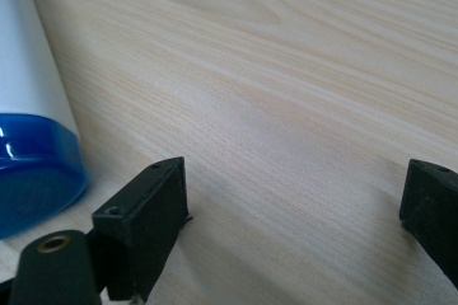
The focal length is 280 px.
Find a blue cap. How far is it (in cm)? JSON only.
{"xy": [41, 170], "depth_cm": 8.6}
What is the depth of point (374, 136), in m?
0.120
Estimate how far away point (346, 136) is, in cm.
12.0
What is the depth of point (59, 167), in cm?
8.9
